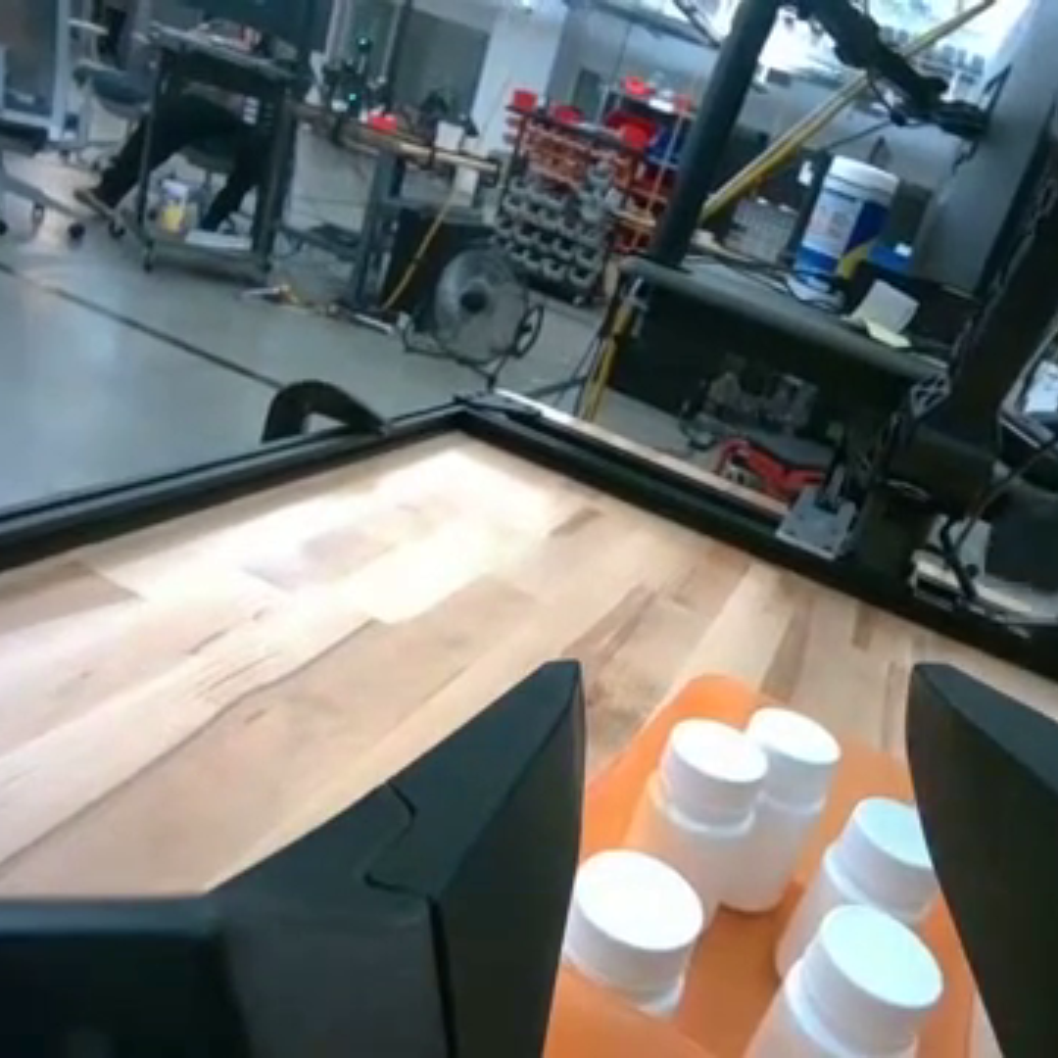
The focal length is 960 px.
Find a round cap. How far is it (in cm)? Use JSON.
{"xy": [633, 924], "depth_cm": 24.0}
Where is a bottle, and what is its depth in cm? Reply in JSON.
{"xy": [789, 736], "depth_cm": 35.6}
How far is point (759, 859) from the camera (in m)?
0.350
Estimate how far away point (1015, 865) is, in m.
0.080
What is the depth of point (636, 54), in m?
4.173
